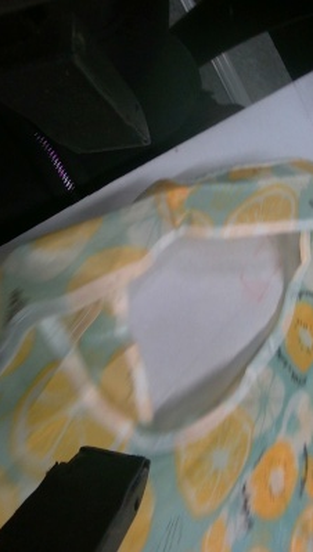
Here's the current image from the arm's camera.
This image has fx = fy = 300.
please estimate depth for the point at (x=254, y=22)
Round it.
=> 36 centimetres
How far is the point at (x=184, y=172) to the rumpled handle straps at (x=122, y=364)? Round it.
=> 12 centimetres
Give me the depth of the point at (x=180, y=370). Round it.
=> 17 centimetres
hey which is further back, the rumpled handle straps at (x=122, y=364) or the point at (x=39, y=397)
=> the rumpled handle straps at (x=122, y=364)
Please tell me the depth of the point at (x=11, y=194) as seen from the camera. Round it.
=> 14 centimetres
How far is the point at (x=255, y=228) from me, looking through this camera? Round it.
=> 16 centimetres
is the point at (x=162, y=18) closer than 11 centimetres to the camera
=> no
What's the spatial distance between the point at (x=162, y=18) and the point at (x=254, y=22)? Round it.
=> 21 centimetres
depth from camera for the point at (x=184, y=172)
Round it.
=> 19 centimetres
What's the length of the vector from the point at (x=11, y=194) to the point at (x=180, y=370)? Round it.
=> 13 centimetres
